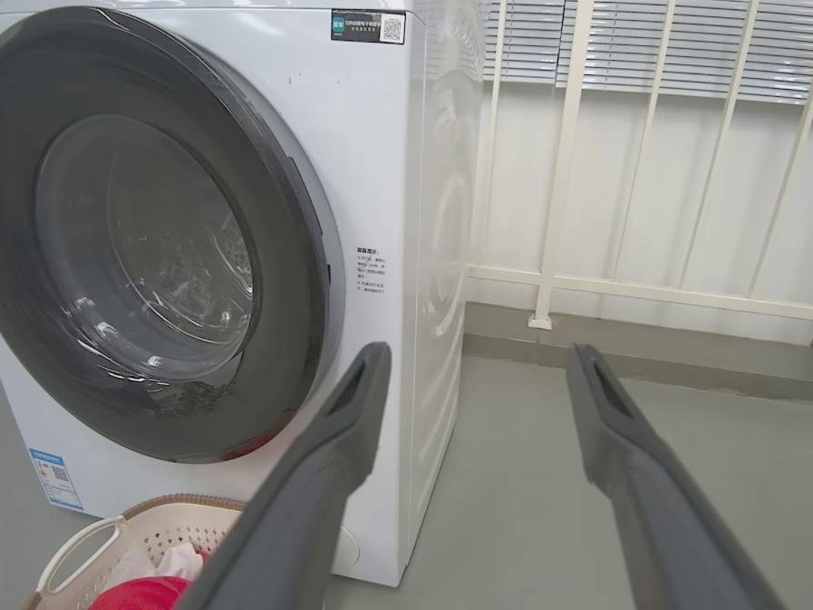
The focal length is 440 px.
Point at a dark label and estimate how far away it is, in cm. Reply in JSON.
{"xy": [366, 26], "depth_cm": 37.4}
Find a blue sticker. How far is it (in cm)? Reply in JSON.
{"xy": [48, 463], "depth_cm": 66.6}
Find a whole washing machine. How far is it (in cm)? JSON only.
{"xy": [200, 114], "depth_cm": 38.7}
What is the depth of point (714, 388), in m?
1.251
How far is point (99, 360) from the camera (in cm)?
54.9
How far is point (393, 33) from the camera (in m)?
0.373
